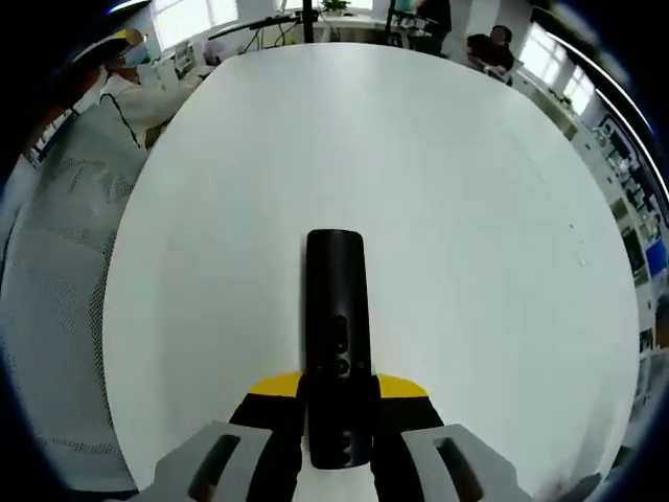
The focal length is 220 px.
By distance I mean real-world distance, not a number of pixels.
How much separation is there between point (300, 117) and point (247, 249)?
0.17 m

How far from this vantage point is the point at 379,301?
143 mm

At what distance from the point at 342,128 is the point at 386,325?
0.20 metres

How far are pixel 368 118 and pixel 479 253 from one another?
191mm

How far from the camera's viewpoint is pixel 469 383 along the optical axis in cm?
12.2

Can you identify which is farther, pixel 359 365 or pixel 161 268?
pixel 161 268

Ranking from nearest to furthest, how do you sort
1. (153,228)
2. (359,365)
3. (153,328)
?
(359,365) < (153,328) < (153,228)

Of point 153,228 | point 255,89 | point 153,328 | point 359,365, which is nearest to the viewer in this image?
point 359,365

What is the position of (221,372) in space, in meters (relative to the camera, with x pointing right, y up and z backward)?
(-0.078, -0.071, -0.122)

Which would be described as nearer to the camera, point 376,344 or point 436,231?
point 376,344

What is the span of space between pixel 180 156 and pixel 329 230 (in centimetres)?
22.5

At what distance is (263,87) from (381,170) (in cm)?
26.6

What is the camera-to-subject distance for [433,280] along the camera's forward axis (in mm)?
148

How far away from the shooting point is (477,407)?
0.12 m

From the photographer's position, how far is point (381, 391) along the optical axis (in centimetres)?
8.4

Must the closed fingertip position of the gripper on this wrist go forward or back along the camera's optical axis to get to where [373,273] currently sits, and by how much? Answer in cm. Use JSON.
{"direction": "forward", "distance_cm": 2.2}

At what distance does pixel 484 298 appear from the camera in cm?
14.4

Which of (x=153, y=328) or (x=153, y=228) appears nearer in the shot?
(x=153, y=328)

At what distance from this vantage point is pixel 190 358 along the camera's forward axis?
0.12 m

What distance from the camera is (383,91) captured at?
24.8 centimetres

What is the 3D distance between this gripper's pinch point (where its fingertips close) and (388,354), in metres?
0.02

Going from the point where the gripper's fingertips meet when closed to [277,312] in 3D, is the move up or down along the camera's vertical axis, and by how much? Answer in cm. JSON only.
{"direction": "up", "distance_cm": 2.6}

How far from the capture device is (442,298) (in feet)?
0.47

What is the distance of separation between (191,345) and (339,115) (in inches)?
10.74

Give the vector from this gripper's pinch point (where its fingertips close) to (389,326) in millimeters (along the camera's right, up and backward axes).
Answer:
(23, 17, -9)

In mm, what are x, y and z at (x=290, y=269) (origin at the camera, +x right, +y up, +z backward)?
(-32, -1, -149)

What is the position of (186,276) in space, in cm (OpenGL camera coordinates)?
(-11.7, -0.7, -14.4)
